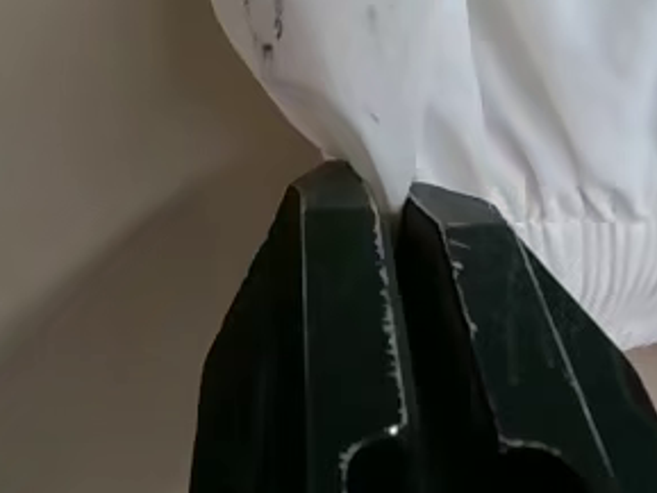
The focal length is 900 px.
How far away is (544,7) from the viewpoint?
0.102 meters

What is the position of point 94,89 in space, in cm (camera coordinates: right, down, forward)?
(-2.8, -1.9, 10.5)

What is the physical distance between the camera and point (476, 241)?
75 mm

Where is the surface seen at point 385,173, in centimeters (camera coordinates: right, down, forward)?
(0.6, -0.7, 8.8)

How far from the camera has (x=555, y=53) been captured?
104 millimetres

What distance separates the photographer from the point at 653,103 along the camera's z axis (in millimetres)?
111

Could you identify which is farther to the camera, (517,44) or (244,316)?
(517,44)

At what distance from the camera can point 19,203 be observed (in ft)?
0.347

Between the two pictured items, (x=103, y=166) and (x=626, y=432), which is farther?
(x=103, y=166)

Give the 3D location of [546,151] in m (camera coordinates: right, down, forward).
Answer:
(0.026, -0.012, 0.107)

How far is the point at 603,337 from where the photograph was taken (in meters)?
0.069

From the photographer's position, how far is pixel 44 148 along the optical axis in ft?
0.344

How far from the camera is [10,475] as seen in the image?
0.116 meters

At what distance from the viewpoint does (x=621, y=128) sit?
11.0 cm

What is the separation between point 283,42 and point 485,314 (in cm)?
3.7

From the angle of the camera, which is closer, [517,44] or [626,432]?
[626,432]

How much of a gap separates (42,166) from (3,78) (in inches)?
0.45

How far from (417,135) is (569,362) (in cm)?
3.5

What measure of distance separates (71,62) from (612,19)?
6.5 cm

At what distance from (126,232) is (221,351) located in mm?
45
